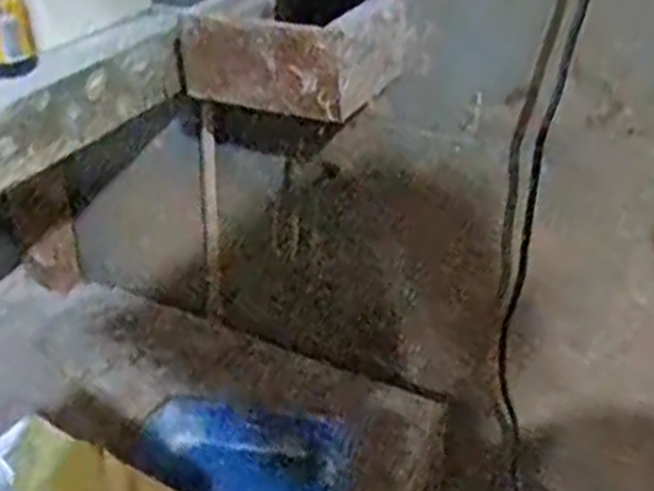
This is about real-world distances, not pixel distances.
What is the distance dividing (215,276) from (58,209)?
0.629 feet

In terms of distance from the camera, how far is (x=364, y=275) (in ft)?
2.75

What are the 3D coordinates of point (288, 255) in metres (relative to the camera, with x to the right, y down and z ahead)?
(-0.038, 0.010, 0.867)

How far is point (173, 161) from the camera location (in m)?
0.87

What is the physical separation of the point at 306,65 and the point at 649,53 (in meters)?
0.24

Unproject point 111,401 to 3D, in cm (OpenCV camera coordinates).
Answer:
(-20.1, 14.6, 83.1)

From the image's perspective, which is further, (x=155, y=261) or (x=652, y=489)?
(x=155, y=261)

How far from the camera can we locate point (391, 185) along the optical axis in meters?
0.77

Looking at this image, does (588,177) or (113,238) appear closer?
(588,177)

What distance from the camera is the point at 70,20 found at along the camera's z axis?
739 millimetres

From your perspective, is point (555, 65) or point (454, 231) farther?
point (454, 231)

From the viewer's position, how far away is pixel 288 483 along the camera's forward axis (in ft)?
2.47

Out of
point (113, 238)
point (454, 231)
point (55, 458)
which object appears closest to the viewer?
point (55, 458)

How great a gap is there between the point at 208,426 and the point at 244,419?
0.03 meters

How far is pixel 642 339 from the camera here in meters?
0.72

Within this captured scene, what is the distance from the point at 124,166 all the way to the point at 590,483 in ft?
1.81

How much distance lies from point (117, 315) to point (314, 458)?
0.959 feet

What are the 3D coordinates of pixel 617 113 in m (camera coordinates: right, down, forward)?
(0.218, -0.099, 0.652)

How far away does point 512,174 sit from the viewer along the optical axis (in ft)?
2.26

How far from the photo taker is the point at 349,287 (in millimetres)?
852

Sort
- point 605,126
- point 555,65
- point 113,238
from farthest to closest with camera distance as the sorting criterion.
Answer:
1. point 113,238
2. point 605,126
3. point 555,65

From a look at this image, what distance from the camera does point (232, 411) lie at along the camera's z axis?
770 millimetres

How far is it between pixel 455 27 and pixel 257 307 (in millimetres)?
363
